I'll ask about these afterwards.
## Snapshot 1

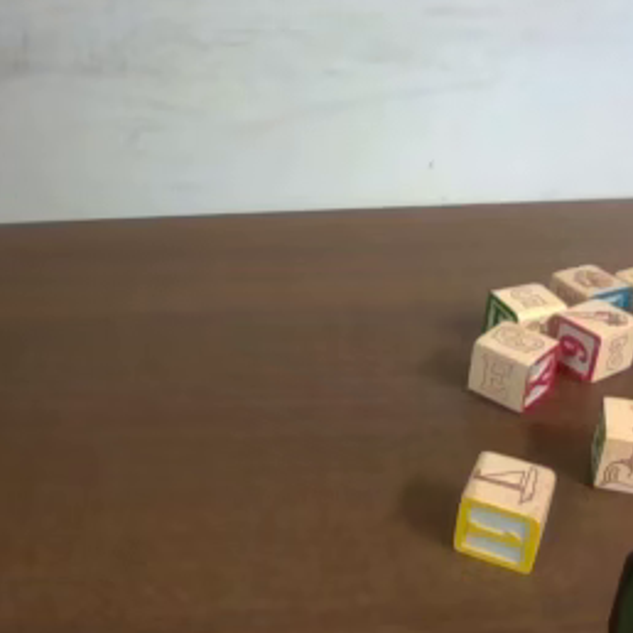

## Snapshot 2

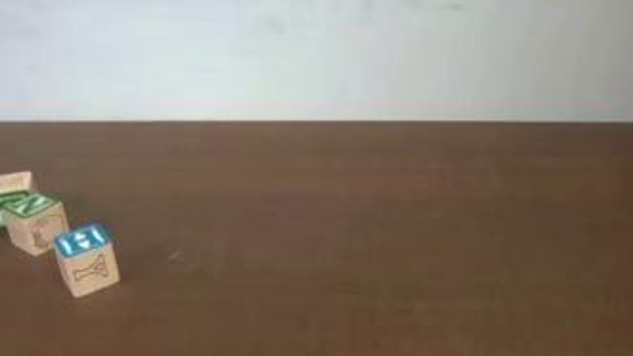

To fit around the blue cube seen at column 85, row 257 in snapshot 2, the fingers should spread 34 mm.
